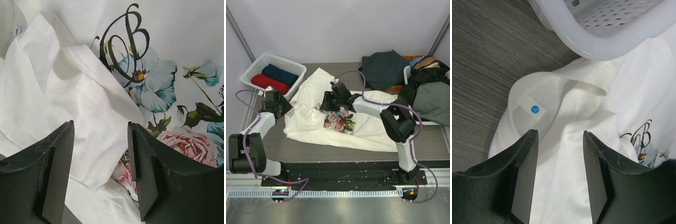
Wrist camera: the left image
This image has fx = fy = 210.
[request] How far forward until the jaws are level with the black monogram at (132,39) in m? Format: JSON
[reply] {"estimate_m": 0.078}
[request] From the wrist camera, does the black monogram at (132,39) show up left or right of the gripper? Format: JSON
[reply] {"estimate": "right"}
